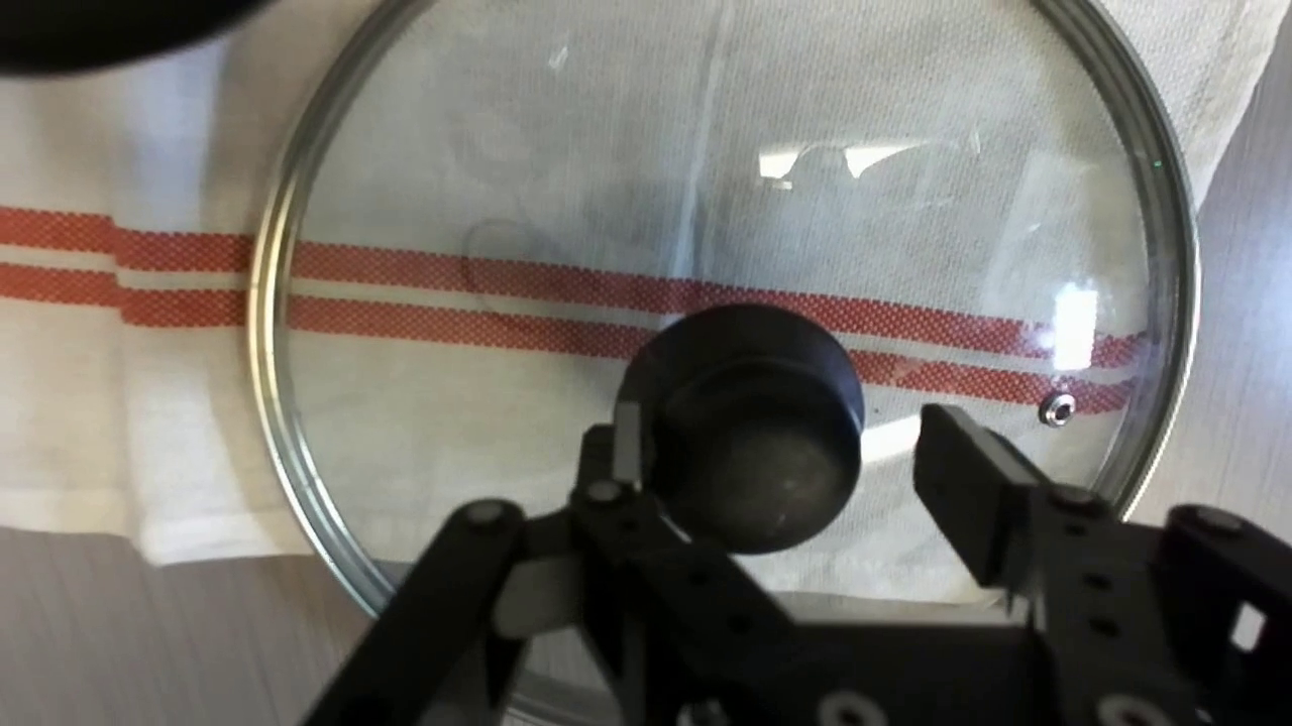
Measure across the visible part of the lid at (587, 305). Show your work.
True size ≈ 25.2 cm
Opposite edges: (252, 305), (1193, 305)
Size in pixels = 1193 - 252 = 941 px
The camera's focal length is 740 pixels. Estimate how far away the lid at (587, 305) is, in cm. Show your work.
Distance = focal length × true size / size in pixels = 740 × 25.2 / 941 = 19.8 cm
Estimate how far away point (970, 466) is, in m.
0.142
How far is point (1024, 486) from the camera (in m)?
0.129
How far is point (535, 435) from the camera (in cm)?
20.9
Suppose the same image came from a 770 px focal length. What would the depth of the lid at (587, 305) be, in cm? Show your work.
Distance = focal length × true size / size in pixels = 770 × 25.2 / 941 = 20.6 cm
